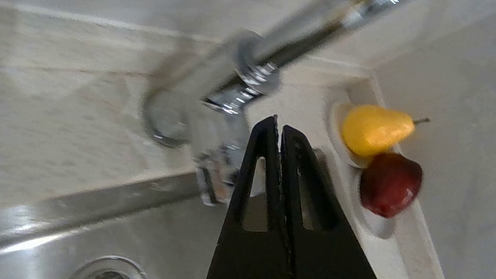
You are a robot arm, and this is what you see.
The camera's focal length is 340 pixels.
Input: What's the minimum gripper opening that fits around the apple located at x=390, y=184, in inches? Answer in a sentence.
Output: For the apple located at x=390, y=184, the width is 3.0 in.
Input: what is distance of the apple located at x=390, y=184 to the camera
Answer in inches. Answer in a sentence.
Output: The camera sees the apple located at x=390, y=184 at a depth of 17.3 in.
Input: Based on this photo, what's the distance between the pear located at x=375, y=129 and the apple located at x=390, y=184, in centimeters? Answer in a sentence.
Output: The actual distance between the pear located at x=375, y=129 and the apple located at x=390, y=184 is close to 7.6 cm.
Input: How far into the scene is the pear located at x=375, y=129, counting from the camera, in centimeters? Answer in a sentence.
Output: The pear located at x=375, y=129 lies at roughly 46.1 cm from the camera.
